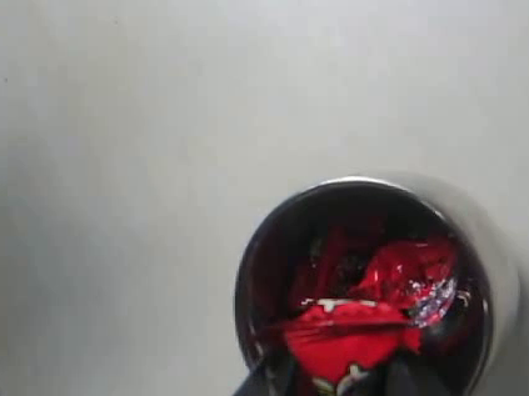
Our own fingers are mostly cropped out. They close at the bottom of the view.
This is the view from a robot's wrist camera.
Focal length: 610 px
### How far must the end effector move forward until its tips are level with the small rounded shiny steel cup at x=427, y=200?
About 1.4 in.

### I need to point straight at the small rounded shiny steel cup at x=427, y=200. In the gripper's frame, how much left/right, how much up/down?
0.8 in right, 1.1 in up.

